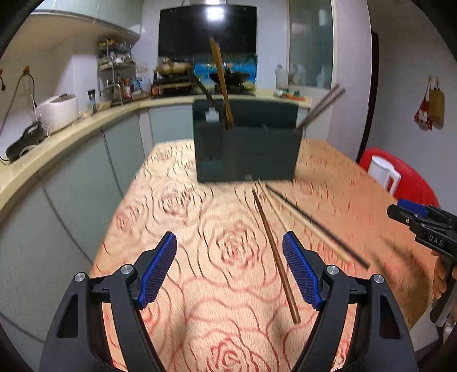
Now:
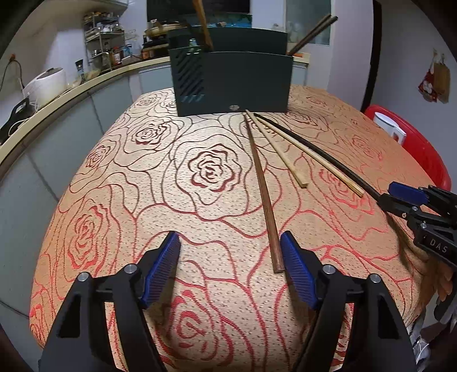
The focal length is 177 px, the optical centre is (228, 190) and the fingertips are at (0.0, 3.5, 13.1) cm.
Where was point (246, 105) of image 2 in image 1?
[258, 175]
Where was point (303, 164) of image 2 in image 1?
[305, 239]
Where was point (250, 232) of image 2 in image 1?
[268, 298]
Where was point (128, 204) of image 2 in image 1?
[172, 276]
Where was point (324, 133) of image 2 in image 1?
[324, 203]
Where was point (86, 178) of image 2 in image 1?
[120, 241]
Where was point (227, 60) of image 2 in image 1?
[246, 138]
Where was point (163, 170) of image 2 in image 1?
[196, 246]
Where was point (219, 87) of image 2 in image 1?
[236, 161]
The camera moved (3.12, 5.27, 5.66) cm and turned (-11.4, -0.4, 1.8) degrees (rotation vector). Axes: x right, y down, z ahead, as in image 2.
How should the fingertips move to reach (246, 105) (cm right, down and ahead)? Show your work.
In image 1: (258, 175)
Lens distortion: too large to triangulate
Depth by eye ≈ 29.2 cm
Right of the camera ≈ 3.4 cm
Down from the camera ≈ -15.3 cm
Offset = (right, down, depth) − fingertips = (3.4, -15.3, 29.2) − (0.0, 3.5, 13.1) = (3.4, -18.8, 16.1) cm
Between the fingers? no
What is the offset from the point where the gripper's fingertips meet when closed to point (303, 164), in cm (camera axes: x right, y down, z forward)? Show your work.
In image 1: (305, 239)
Lens distortion: too large to triangulate
Depth by eye ≈ 19.0 cm
Right of the camera ≈ 8.7 cm
Down from the camera ≈ -3.0 cm
Offset = (right, down, depth) − fingertips = (8.7, -3.0, 19.0) − (0.0, 3.5, 13.1) = (8.7, -6.5, 5.9) cm
Between the fingers? no
